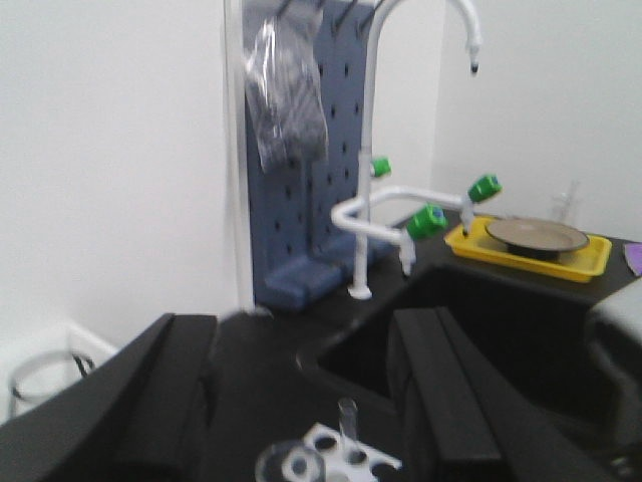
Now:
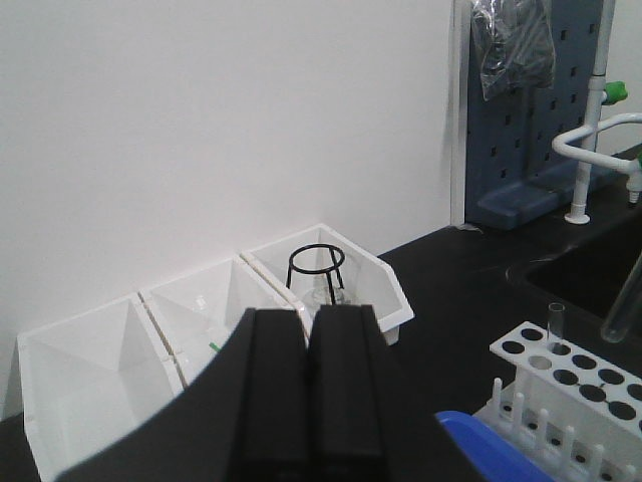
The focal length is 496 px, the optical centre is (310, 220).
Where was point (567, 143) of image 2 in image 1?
[344, 214]
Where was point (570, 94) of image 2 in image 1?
[343, 169]
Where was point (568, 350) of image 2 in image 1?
[366, 459]
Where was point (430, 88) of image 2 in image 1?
[205, 156]
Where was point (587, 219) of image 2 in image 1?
[368, 293]
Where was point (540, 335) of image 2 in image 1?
[333, 442]
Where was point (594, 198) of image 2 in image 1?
[373, 271]
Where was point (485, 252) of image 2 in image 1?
[274, 336]
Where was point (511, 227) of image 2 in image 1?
[299, 305]
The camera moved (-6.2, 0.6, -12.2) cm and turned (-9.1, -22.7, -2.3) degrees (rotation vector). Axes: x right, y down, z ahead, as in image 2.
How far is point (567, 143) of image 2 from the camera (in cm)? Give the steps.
Same point in image 1: (344, 214)
Lens distortion: small
Without the rotation = (344, 214) rotated by (9.1, 22.7, 2.3) degrees = (563, 134)
Parallax in y = 134 - 143 = -9 px, too small to triangulate
Depth by eye ≈ 88.0 cm
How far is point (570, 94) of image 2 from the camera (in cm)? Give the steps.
Same point in image 1: (343, 169)
Lens distortion: small
Without the rotation = (343, 169) rotated by (9.1, 22.7, 2.3) degrees = (567, 81)
Parallax in y = 81 - 94 = -13 px
Pixels from centre = 81 - 220 = -139 px
Depth = (focal length * move down - pixels from centre * move ahead) / parallax = (496 * 0.6 - (-139) * (-12.2)) / (-13) = (297.6 - 1695.8) / (-13) = -1398.2 / (-13) = 107.6 cm
